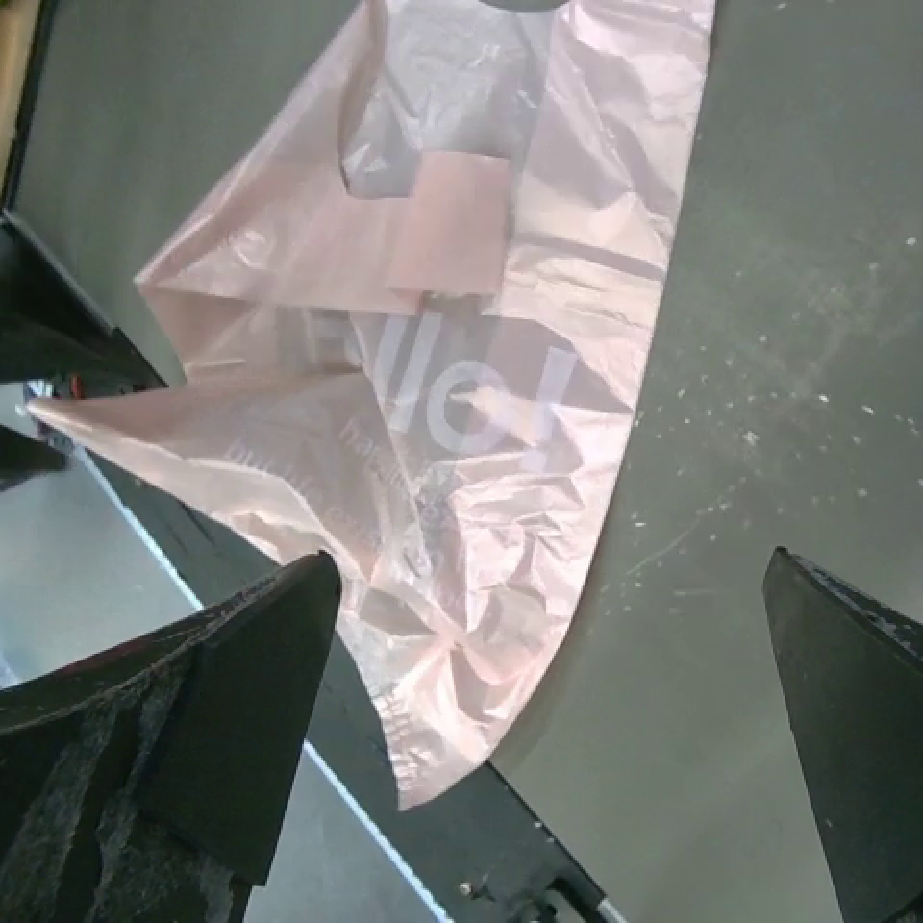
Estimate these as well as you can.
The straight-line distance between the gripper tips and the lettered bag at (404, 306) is 25.1 cm.
